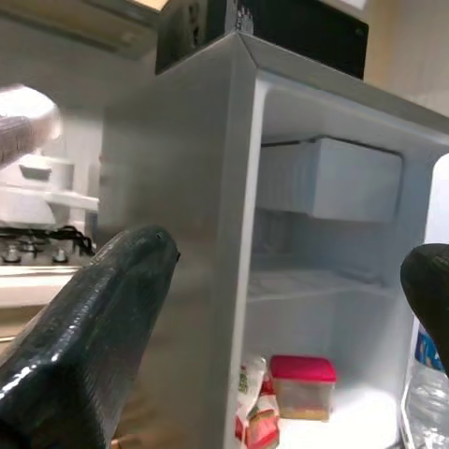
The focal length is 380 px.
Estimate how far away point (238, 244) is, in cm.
31.9
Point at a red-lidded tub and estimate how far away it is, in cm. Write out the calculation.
Location: (303, 383)
Edges: (299, 418), (304, 357)
Size in the image = √((304 − 299)² + (418 − 357)²) = 61 px
Physical size ≈ 8.4 cm
Distance = focal length × physical size / size in the image = 380 × 8.4 / 61 = 52.3 cm
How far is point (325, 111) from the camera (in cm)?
39.2
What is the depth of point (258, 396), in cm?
45.2
